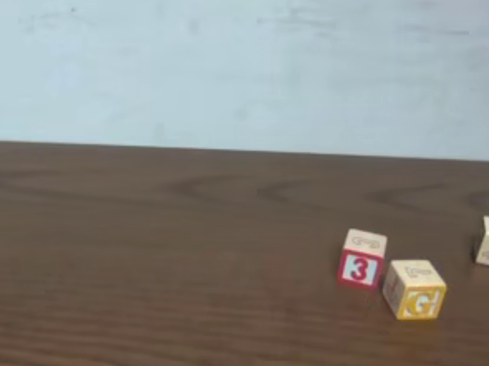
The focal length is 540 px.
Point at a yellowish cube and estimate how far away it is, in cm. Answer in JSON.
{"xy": [415, 287], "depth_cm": 36.1}
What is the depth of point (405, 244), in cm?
46.0
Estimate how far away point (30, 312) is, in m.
0.371
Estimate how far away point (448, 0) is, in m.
0.524
